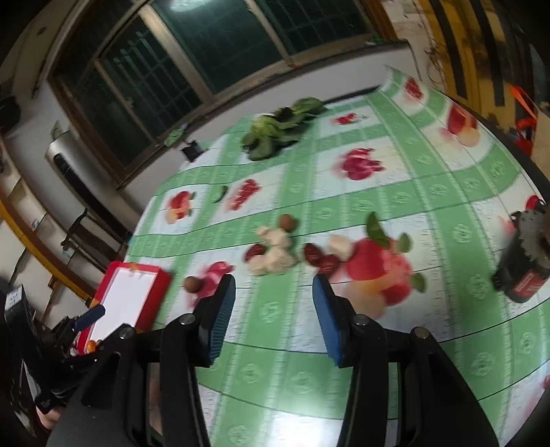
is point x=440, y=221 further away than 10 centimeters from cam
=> yes
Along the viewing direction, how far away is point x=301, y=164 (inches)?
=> 14.2 inches
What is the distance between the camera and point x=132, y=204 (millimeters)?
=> 1859 millimeters
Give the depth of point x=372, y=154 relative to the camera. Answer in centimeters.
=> 28.6 centimeters
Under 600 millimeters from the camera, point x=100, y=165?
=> no
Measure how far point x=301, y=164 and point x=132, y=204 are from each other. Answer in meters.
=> 2.138 meters
